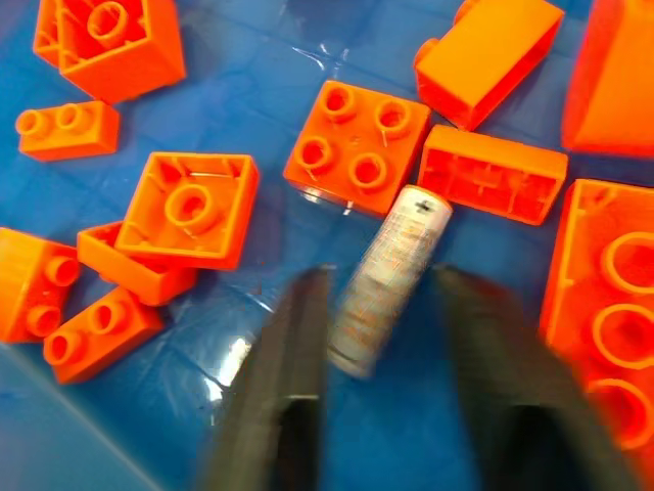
Input: How wide is the silver-grey battery at (393, 277) where the fingers would close on it?
Output: 1.5 cm
Input: How much distance separates the camera from the silver-grey battery at (393, 277)?
Output: Estimated at 9.9 cm.
Input: Longest visible extent of the silver-grey battery at (393, 277)?
Output: Best guess, 4.9 cm.
